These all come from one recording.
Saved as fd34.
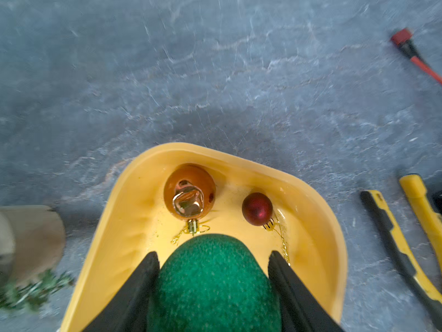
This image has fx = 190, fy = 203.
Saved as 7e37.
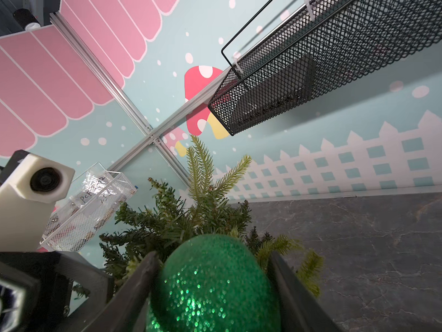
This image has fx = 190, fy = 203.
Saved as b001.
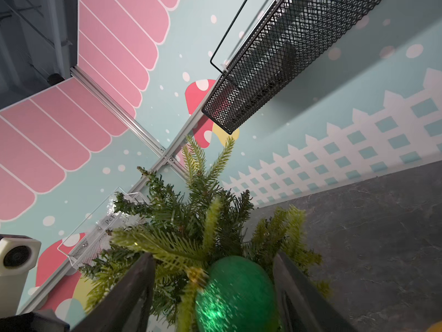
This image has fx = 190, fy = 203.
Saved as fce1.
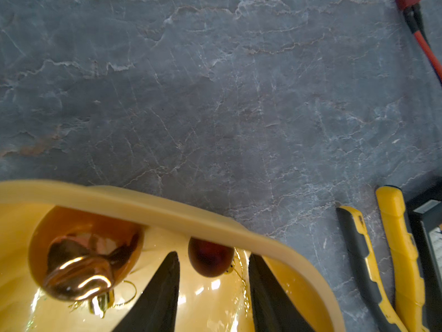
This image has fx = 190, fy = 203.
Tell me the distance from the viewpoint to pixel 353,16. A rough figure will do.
Around 14 cm

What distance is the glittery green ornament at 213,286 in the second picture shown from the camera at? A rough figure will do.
Around 7 cm

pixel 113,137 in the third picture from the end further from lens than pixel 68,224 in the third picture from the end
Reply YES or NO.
YES

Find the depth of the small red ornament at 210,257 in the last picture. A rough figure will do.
Around 10 cm

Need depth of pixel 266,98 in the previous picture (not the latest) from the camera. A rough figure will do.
Around 32 cm

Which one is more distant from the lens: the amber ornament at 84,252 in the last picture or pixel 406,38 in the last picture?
Pixel 406,38 in the last picture

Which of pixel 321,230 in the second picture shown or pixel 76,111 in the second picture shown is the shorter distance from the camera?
Pixel 321,230 in the second picture shown

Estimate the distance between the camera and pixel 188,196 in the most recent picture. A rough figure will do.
Around 12 cm

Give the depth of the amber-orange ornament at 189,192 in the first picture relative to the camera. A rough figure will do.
Around 15 cm

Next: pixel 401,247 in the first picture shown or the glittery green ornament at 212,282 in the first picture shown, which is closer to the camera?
The glittery green ornament at 212,282 in the first picture shown

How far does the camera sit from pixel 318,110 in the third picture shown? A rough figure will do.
Around 47 cm

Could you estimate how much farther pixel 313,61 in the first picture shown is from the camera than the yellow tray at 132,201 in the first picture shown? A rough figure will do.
Around 6 cm

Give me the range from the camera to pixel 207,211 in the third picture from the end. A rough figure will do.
Around 21 cm

